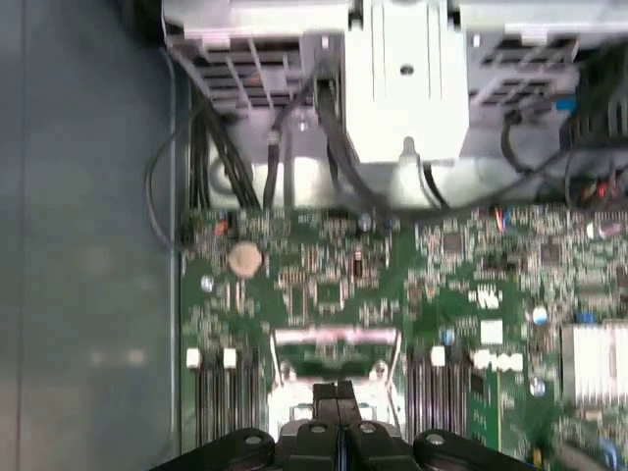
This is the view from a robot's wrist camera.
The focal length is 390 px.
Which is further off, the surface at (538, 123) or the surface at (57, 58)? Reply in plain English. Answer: The surface at (538, 123), by depth.
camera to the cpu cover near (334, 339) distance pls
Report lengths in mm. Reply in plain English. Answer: About 230 millimeters.
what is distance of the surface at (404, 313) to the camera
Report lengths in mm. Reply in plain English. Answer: Its depth is about 230 millimeters.
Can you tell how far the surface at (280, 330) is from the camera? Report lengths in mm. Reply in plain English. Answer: The surface at (280, 330) sits about 231 millimeters away.
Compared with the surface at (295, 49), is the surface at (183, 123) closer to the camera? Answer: no
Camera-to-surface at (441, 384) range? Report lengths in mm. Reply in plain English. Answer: Somewhere near 225 millimeters.
